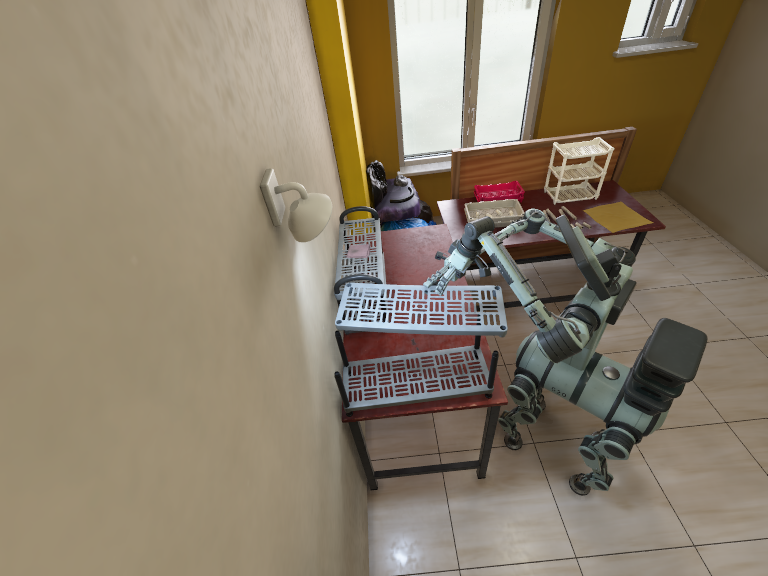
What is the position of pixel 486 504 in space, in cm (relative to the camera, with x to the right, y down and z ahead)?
(49.1, 103.6, 178.0)

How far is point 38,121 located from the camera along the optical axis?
0.270 m

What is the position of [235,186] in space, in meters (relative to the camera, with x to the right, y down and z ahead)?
(-0.250, -0.171, 0.625)

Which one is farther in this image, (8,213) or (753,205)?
(753,205)

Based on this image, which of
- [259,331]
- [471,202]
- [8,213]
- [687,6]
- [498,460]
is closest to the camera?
[8,213]

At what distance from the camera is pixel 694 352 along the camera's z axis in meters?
1.194

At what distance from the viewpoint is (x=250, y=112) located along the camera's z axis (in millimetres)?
748

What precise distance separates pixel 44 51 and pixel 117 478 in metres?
0.338

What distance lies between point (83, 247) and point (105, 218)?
0.039m

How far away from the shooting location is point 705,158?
309.3 centimetres

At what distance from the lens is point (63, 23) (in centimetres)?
30.3

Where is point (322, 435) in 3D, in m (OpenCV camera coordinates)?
(-0.173, 0.415, 1.046)

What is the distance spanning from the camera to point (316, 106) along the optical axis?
167.7 cm

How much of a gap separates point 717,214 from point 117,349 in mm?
4072

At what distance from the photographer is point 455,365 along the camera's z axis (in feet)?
4.636

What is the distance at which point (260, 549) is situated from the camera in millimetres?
558

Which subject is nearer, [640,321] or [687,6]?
[640,321]

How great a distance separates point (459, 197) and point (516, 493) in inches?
70.35

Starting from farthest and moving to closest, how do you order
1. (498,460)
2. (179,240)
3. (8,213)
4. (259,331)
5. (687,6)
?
(687,6) → (498,460) → (259,331) → (179,240) → (8,213)

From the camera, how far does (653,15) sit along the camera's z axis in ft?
8.983

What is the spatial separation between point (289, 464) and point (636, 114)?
3.790 metres

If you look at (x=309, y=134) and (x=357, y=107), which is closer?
(x=309, y=134)

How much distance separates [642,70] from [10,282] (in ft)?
12.744
